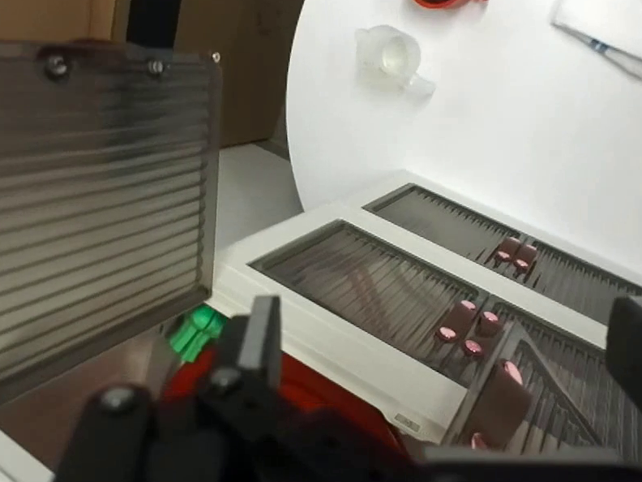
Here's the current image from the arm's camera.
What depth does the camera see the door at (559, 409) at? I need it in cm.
48.3
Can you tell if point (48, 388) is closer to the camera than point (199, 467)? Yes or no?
No.
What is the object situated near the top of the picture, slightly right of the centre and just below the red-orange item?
It is a small, clear, cup-like container.
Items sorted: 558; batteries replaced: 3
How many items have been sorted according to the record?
According to the record, 558 items have been sorted.
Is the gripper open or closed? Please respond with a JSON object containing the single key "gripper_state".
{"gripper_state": "open"}
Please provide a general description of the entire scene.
A white storage unit with ribbed, translucent flaps stands beside a rounded white surface on which a few small items rest. One flap on the left is raised, and green and red items are visible in the area beneath it. Dark, blurred parts of the gripper appear in the foreground, and brown panels are visible in the background.
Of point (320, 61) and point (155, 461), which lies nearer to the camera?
point (155, 461)
